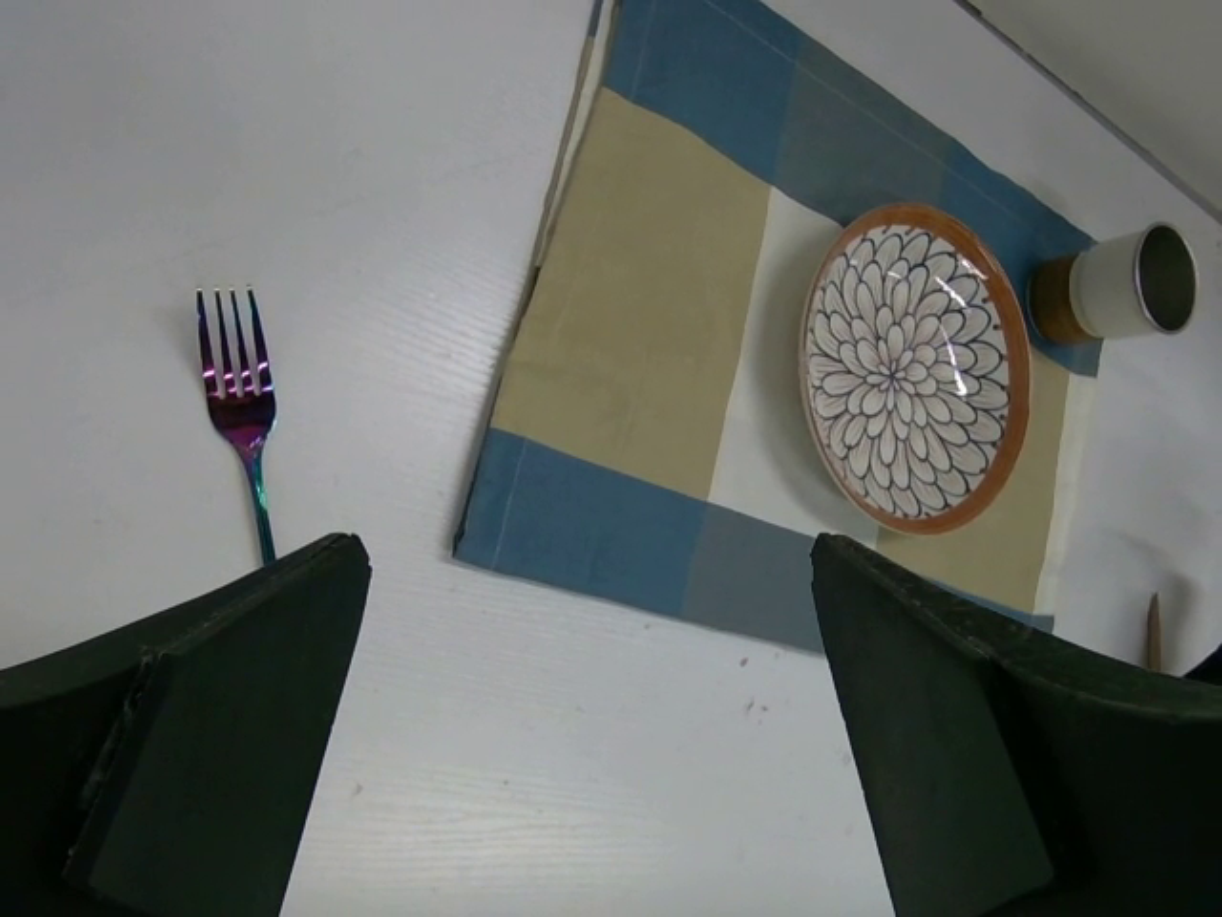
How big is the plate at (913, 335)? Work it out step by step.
Physical size ≈ 20.4 cm
Edge pixels: (914, 205), (914, 532)
Size in the image = 532 - 205 = 327 px
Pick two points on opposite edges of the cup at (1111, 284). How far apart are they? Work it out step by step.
Physical size ≈ 6.8 cm
Edge pixels: (1107, 240), (1117, 337)
Size in the image = √((1117 - 1107)² + (337 - 240)²) = 98 px
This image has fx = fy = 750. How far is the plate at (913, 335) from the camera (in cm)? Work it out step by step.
Depth = focal length · physical size / size in the image = 750 · 20.4 / 327 = 46.8 cm
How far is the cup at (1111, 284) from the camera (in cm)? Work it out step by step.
Depth = focal length · physical size / size in the image = 750 · 6.8 / 98 = 52.0 cm
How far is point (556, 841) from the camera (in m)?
0.382
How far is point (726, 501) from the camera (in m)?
0.426
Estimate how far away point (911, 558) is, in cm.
49.5
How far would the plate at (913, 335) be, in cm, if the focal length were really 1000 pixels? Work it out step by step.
Depth = focal length · physical size / size in the image = 1000 · 20.4 / 327 = 62.4 cm
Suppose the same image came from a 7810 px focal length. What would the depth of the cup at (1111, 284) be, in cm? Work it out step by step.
Depth = focal length · physical size / size in the image = 7810 · 6.8 / 98 = 541.9 cm
